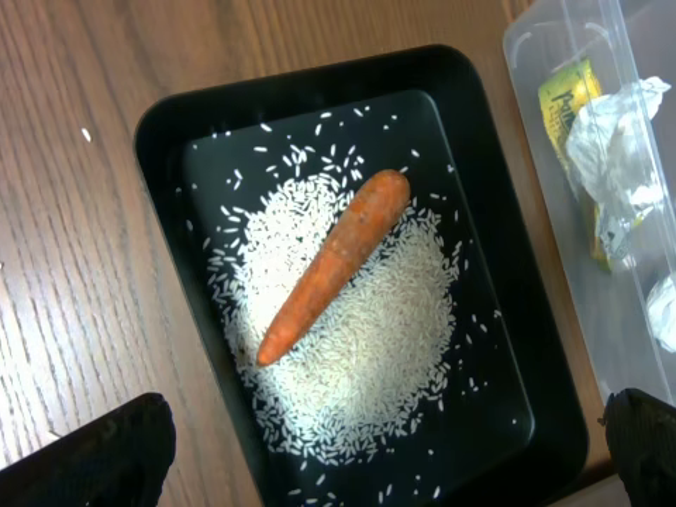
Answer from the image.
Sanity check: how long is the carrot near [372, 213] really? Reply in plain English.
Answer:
The estimated length of the carrot near [372, 213] is 13 centimetres.
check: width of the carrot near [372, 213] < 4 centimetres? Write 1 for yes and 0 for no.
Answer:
1
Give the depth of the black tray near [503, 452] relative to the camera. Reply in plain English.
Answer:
The distance between the lens and the black tray near [503, 452] is 30 centimetres.
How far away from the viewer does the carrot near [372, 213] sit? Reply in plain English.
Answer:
The carrot near [372, 213] lies at roughly 25 centimetres from the camera.
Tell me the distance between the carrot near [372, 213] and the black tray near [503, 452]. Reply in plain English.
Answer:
The segment joining the carrot near [372, 213] and the black tray near [503, 452] has a length of 18 centimetres.
